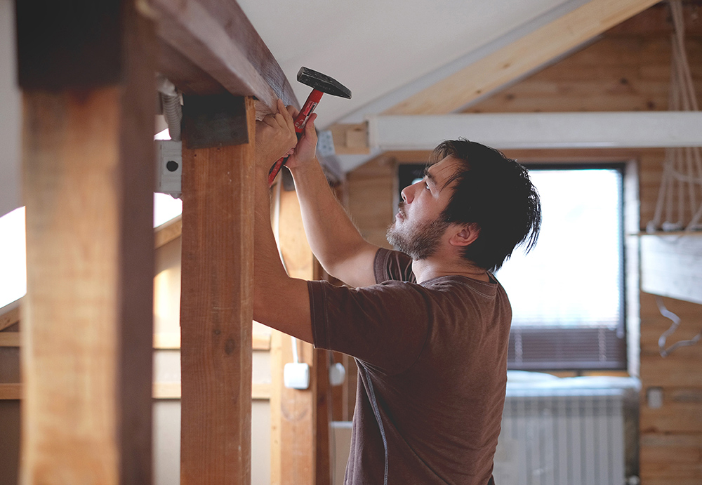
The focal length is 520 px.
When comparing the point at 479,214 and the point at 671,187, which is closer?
the point at 479,214

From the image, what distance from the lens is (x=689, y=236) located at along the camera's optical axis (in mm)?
2395

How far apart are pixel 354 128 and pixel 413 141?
211mm

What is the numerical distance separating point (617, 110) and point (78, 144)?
3313 mm

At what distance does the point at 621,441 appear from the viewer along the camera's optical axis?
9.70ft

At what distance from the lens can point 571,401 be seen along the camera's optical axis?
2955mm

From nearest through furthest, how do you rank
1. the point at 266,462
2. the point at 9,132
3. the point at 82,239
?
the point at 82,239 → the point at 9,132 → the point at 266,462

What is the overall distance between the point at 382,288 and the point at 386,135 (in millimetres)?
942

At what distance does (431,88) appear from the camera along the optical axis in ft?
5.86

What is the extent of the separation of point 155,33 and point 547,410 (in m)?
3.06

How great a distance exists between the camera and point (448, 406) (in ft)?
3.38

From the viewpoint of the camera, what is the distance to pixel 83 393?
0.37 meters

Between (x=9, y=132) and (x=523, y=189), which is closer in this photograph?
(x=9, y=132)

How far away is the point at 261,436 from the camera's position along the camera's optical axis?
2.05 m

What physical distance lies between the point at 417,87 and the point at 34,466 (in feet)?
5.83

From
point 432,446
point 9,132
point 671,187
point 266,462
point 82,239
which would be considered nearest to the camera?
point 82,239

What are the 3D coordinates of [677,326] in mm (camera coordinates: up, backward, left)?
(-481, -2949, -1866)

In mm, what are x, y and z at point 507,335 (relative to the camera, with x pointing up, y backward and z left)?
(-209, -1167, -353)

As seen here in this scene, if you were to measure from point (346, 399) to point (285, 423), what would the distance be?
925 millimetres

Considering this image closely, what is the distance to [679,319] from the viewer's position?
9.65 feet

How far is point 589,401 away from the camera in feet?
9.71

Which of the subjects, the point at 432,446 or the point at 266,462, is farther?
the point at 266,462

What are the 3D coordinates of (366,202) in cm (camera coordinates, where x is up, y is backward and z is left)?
(23, -297, -9)
